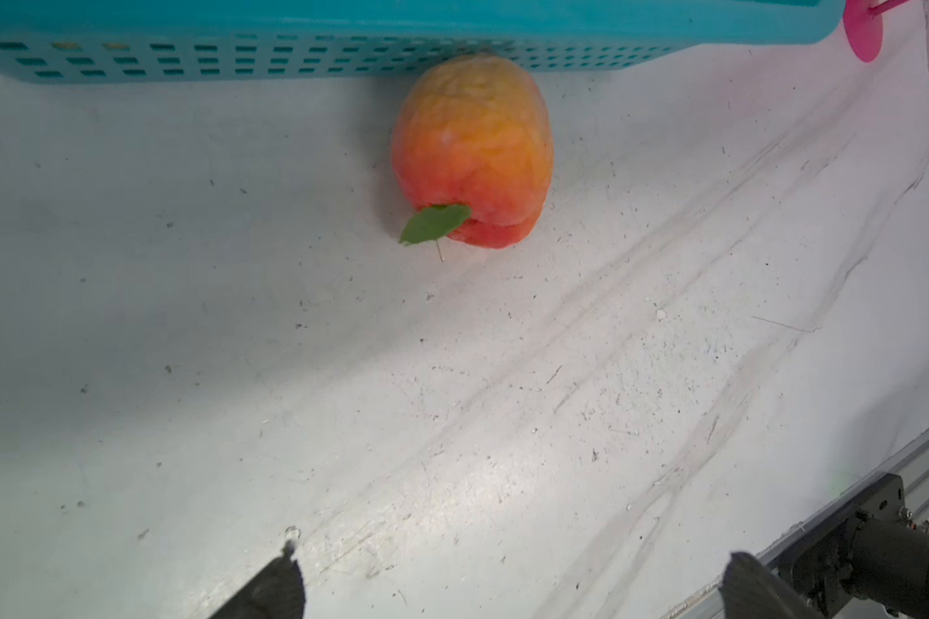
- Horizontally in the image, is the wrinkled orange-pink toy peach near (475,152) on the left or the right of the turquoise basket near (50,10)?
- right
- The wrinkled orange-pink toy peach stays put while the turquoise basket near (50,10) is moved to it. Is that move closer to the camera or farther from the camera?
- farther
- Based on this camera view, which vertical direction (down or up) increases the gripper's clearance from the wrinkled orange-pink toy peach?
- down
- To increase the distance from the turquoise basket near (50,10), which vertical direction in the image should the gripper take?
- down
